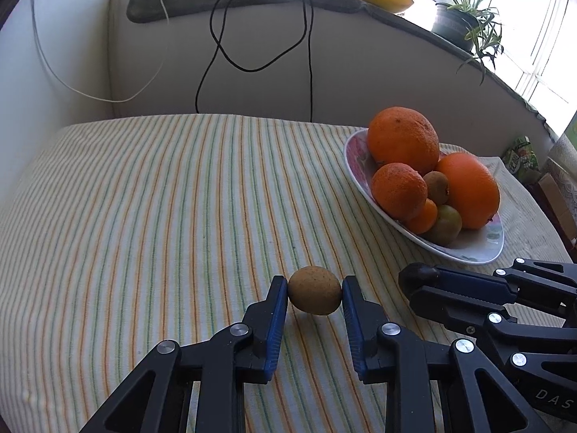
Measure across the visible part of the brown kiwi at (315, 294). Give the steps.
Real span ≈ 2.4 cm
Endpoints: (315, 265), (315, 314)
Span in pixels = 314 - 265 = 49 px
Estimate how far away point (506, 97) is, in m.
0.502
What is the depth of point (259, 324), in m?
0.083
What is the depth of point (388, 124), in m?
0.192
